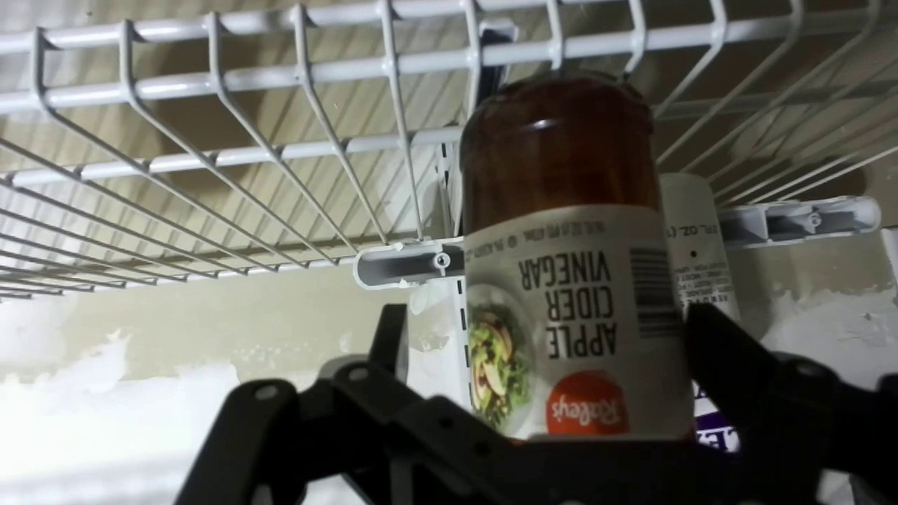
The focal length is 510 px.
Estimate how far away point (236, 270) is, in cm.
42.9
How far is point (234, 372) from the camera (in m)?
0.445
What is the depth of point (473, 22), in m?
0.153
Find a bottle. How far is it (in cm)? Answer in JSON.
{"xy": [578, 358], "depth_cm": 14.8}
